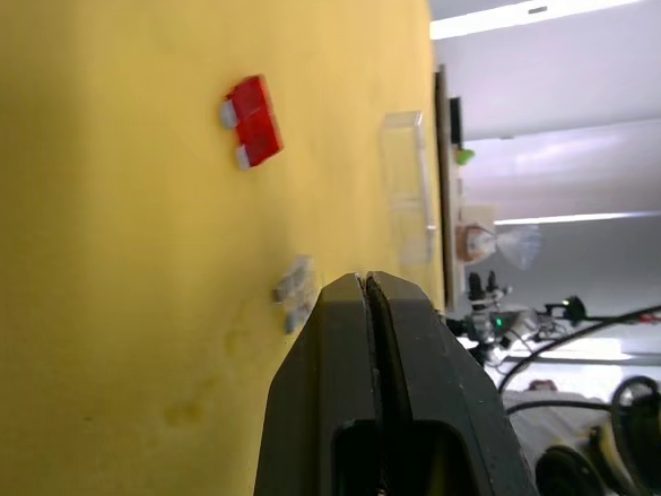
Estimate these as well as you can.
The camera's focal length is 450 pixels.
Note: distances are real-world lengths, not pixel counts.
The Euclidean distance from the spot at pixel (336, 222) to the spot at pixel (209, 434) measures 10.3 cm.
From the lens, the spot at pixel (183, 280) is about 8.4 cm away.
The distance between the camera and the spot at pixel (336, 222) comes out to 17.6 cm.
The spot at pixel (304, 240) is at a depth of 14.1 cm.
